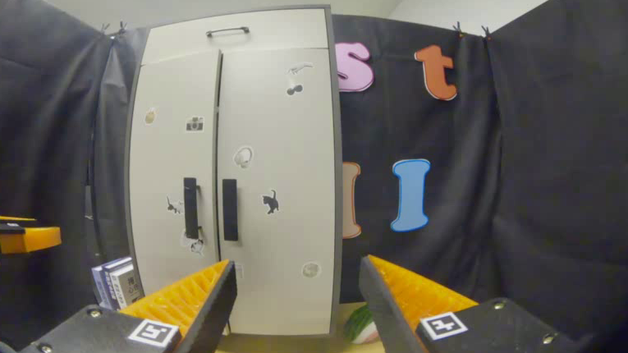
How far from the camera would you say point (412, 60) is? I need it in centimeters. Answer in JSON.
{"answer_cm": 92.2}
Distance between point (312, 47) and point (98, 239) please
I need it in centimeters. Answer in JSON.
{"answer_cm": 118.8}
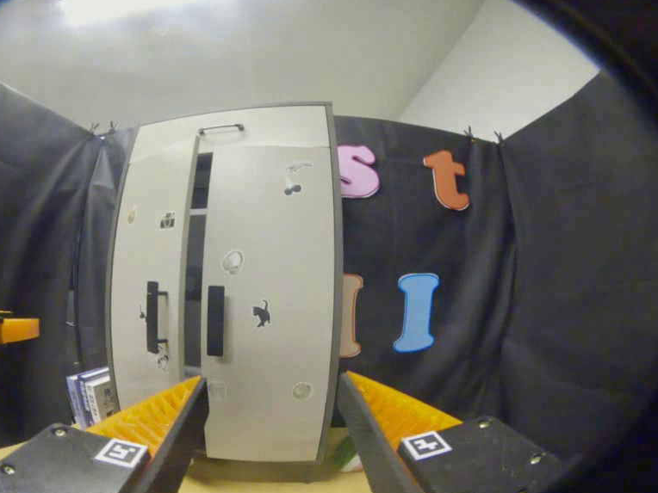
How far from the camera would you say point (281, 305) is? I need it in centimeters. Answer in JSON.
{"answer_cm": 47.1}
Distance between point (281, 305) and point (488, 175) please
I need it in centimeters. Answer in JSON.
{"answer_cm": 106.8}
